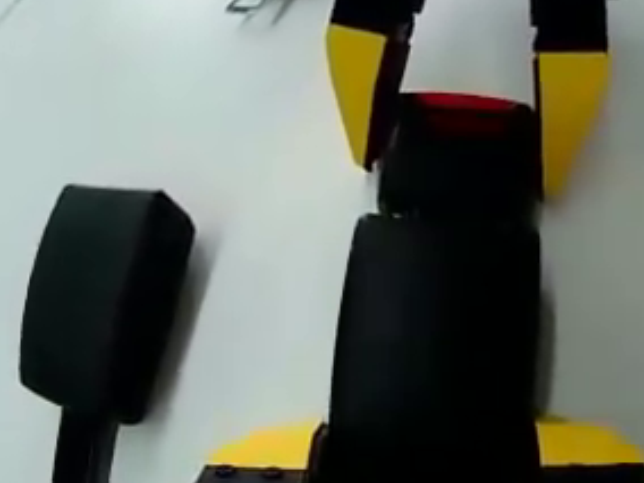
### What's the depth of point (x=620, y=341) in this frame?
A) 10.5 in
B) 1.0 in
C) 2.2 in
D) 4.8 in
D

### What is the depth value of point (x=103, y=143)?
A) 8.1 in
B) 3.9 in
A

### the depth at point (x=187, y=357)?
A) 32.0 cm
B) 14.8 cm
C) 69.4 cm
B

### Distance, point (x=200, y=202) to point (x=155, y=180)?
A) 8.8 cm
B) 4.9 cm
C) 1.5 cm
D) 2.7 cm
D

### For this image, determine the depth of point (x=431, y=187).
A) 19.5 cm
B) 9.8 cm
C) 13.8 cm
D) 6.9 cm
C

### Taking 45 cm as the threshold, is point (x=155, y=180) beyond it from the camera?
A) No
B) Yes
A

